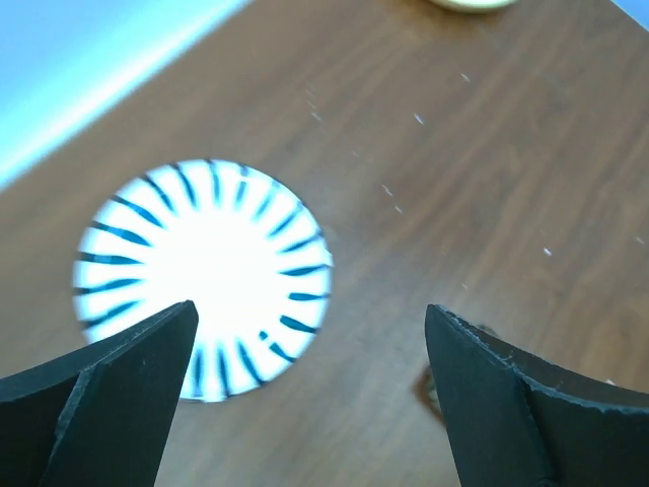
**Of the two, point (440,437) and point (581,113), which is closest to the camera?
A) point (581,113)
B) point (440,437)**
B

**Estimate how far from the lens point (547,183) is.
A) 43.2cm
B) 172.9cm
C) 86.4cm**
A

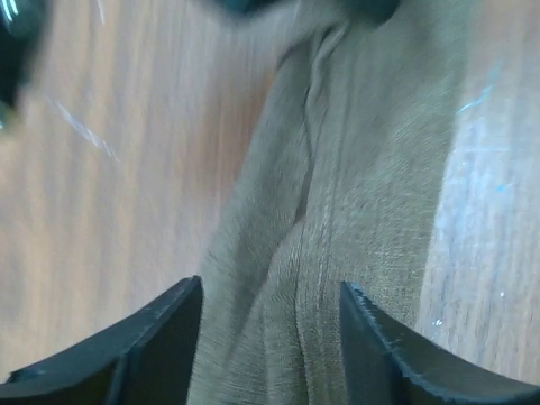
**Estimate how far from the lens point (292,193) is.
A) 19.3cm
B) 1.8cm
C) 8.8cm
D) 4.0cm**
A

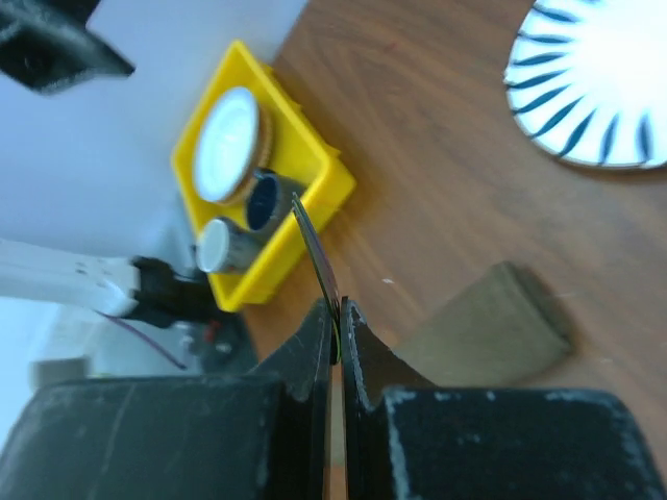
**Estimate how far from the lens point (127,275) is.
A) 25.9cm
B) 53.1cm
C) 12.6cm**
B

